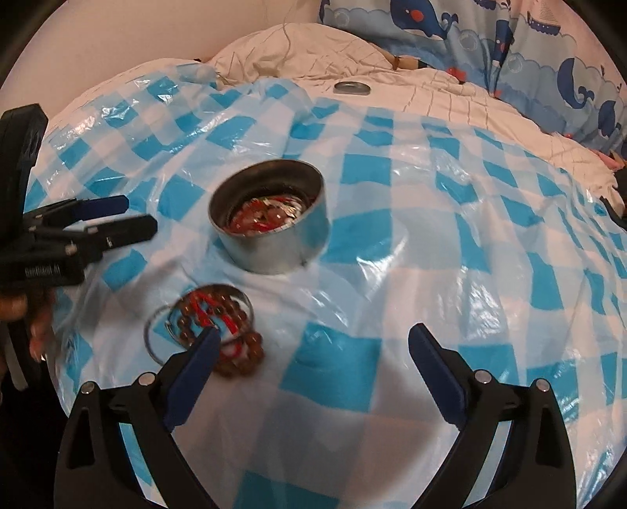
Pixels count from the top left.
Camera distance of the surface at (184, 313), in cm? Roughly is fine.
approx. 16 cm
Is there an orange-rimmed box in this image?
no
Which is more close to camera, the round metal tin or the surface at (380, 105)? Not visible? Then just say N/A.
the round metal tin
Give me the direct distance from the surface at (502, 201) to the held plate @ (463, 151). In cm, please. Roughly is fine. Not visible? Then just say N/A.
N/A
